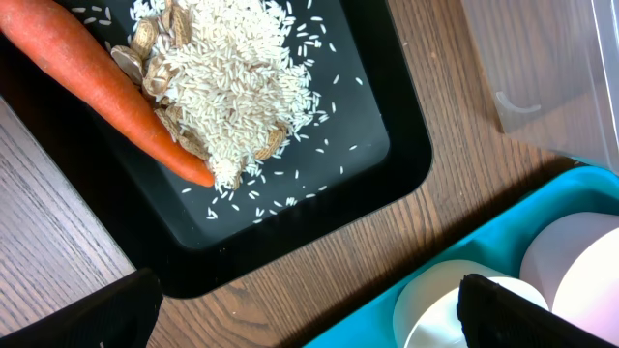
The carrot is located 17 centimeters from the end effector's fingertips.
Straight-line range from the fingertips to the black tray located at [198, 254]: 15 centimeters.
